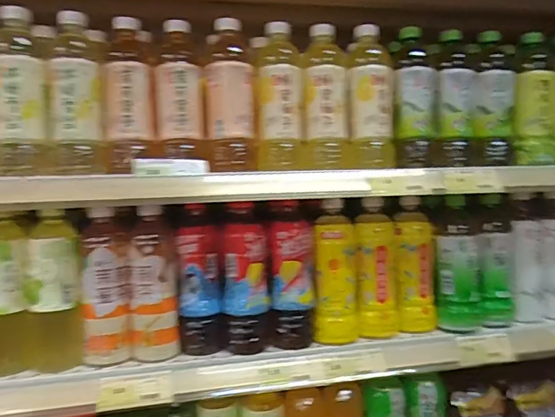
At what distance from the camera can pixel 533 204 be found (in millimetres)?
780

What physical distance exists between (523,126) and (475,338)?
34.3cm

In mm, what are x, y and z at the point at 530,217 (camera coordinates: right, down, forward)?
(407, 15, 757)

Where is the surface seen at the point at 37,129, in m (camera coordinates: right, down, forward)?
(-0.300, -0.099, 0.589)

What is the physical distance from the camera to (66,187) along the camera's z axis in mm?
604

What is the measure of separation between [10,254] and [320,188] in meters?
0.405

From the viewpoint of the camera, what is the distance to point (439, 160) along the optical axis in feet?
2.280

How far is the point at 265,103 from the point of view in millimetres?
649

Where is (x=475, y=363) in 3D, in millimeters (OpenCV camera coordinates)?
(281, 219, 668)

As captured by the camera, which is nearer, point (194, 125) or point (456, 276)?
point (194, 125)

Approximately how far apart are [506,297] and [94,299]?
0.605 m

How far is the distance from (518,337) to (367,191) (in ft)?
1.222

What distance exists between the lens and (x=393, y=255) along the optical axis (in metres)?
0.705

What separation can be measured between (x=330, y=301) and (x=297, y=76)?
1.044 feet

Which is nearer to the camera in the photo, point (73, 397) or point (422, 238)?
point (73, 397)

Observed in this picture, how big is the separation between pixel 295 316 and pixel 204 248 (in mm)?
164

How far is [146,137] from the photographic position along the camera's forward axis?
62.4 cm

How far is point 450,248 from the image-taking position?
694 mm

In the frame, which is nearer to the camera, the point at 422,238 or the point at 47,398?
the point at 47,398

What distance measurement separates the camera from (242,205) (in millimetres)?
658

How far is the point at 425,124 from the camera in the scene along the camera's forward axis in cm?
67.3
